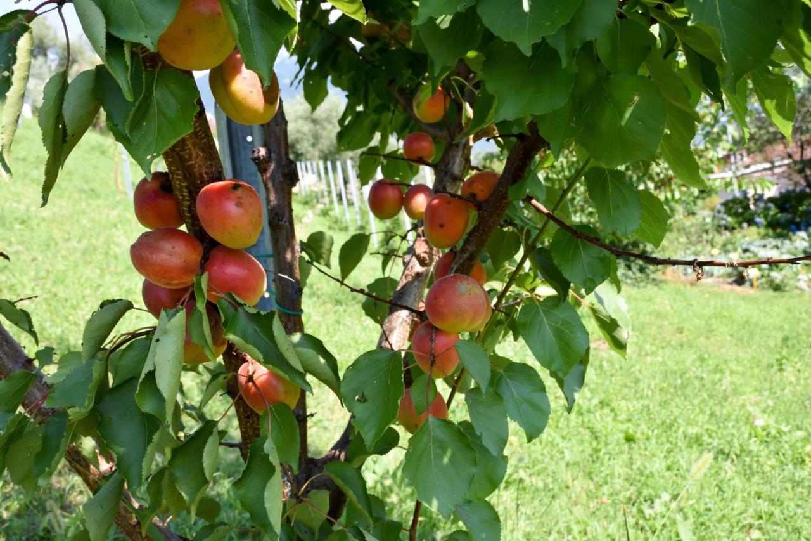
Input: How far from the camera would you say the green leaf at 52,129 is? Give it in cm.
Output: 60.0 cm
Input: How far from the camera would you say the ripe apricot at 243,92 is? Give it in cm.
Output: 68.4 cm
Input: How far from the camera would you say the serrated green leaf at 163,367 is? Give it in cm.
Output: 60.9 cm
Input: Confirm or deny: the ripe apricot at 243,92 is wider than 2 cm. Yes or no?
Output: yes
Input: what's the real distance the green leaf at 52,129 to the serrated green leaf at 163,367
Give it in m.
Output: 0.172 m
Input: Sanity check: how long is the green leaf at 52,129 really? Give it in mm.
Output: 86 mm
